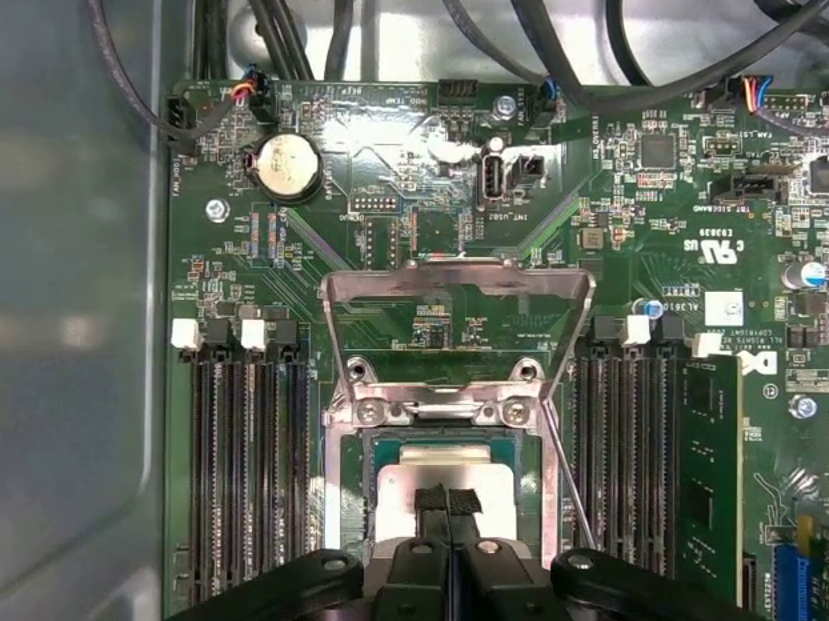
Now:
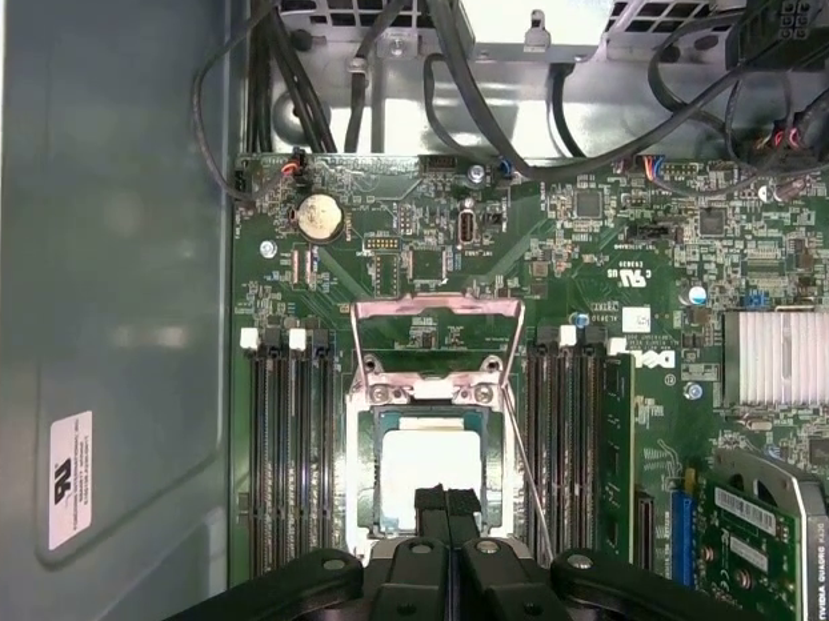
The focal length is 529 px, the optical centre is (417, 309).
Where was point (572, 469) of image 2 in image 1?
[637, 515]
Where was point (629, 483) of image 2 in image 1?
[736, 544]
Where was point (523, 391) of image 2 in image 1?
[569, 407]
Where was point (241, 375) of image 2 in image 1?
[180, 385]
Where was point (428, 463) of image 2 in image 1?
hidden
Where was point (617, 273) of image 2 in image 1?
[698, 245]
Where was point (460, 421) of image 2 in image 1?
[484, 450]
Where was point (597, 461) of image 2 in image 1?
[674, 505]
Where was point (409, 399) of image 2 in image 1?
[413, 418]
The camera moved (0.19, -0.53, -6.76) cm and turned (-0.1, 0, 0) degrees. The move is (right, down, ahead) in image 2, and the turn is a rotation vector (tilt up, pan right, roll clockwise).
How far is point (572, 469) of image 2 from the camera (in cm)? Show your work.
Same point in image 1: (637, 515)
Lens distortion: small
With the camera's turn undone = (637, 515) rotated by (0.1, 0, 0) degrees = (637, 514)
Shift in x = 637 - 572 = 65 px
Pixels from centre = 637 - 417 = 220 px
Depth = (focal length * move right - pixels from centre * move ahead) / shift = (529 * 0.19 - 220 * (-6.76)) / 65 = (100.51 - (-1487.2)) / 65 = 1587.71 / 65 = 24.4 cm
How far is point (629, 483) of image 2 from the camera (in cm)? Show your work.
Same point in image 1: (736, 544)
Lens distortion: small
With the camera's turn undone = (736, 544) rotated by (0.1, 0, 0) degrees = (736, 543)
Shift in x = 736 - 629 = 107 px
Pixels from centre = 736 - 417 = 319 px
Depth = (focal length * move right - pixels from centre * move ahead) / shift = (529 * 0.19 - 319 * (-6.76)) / 107 = (100.51 - (-2156.44)) / 107 = 2256.95 / 107 = 21.1 cm
